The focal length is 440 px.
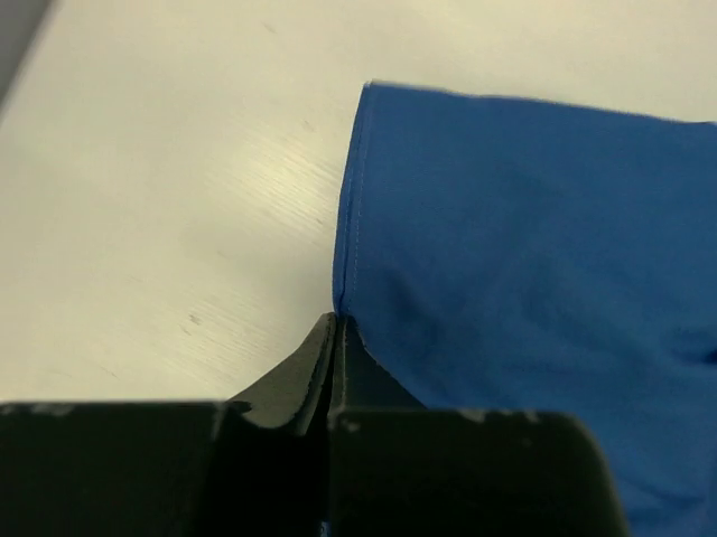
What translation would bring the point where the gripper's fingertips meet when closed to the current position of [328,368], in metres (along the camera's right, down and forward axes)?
(-0.001, 0.004, -0.050)

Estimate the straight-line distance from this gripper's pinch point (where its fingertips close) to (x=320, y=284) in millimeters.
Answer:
169

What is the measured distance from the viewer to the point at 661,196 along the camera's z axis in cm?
27.0

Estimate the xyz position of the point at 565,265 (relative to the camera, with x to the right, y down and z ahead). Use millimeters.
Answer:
(124, -5, 260)

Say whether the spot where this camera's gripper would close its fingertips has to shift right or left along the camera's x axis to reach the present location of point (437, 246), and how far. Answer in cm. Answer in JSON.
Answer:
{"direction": "right", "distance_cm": 5.3}

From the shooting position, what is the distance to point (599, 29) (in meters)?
0.31

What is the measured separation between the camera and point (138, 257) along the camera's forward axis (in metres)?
0.31

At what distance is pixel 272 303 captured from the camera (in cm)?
31.7

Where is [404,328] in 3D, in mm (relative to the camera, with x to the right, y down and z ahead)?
(29, 32, 260)

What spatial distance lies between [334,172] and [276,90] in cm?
7.0

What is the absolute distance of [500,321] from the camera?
0.852 feet

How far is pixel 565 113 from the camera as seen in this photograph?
27.7 cm

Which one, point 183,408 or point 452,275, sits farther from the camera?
point 452,275

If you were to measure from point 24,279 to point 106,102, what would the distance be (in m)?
0.14

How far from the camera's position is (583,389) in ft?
0.87

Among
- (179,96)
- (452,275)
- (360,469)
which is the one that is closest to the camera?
(360,469)

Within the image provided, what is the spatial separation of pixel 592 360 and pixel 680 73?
22.3 centimetres

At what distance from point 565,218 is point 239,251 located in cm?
21.6

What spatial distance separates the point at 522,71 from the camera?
12.21 inches

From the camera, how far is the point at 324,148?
310mm

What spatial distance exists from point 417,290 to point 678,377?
169 millimetres

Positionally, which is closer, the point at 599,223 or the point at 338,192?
the point at 599,223

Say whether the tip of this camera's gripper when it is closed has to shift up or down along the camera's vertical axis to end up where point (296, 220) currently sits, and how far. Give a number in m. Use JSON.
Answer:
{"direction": "up", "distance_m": 0.054}

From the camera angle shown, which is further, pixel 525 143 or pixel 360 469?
pixel 525 143

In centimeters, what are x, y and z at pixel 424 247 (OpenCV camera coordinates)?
(4.0, -1.5, 25.8)

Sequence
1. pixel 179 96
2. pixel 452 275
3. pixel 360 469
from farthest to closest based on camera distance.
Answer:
pixel 179 96
pixel 452 275
pixel 360 469

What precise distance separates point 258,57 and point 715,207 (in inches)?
12.33
